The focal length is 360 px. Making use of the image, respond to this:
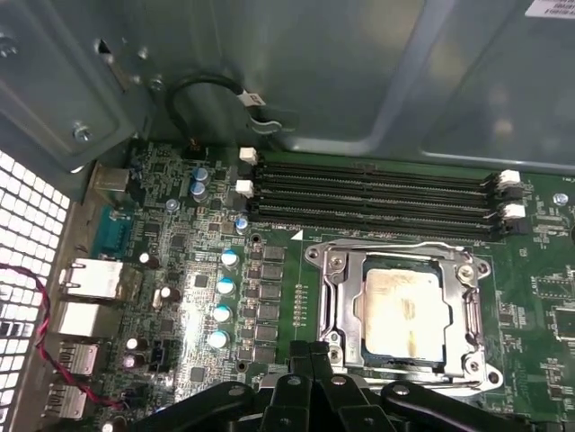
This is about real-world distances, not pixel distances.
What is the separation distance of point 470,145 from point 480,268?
69 mm

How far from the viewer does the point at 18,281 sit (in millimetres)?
135

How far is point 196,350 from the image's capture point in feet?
0.586

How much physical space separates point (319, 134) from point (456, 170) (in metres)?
0.086

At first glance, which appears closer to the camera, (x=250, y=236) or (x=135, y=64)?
(x=135, y=64)

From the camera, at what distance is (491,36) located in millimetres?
131

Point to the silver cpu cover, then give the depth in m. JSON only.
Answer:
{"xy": [339, 296], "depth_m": 0.184}

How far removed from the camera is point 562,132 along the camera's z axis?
0.596ft

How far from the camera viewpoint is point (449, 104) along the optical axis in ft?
0.556

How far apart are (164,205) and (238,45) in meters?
0.098

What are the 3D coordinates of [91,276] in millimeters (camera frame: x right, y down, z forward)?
(-88, 26, 161)

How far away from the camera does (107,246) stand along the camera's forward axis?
187mm

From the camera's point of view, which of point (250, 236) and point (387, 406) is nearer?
point (387, 406)

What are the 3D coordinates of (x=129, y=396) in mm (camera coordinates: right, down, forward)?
(-69, 78, 157)

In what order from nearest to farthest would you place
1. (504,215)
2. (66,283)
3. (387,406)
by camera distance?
(387,406)
(66,283)
(504,215)

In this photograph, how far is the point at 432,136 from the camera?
0.638ft

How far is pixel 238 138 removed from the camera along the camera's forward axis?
8.23 inches

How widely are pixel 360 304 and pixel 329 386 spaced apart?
0.257 feet
